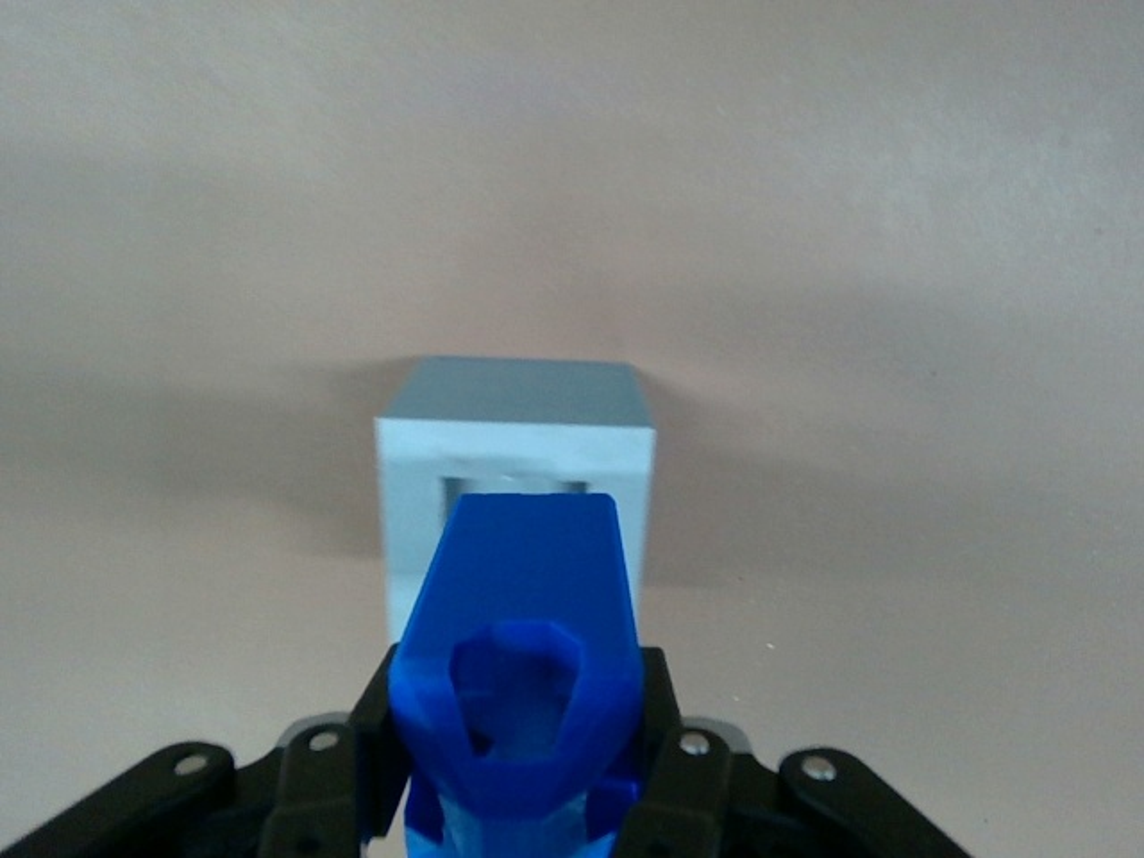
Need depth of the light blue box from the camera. 22.0cm
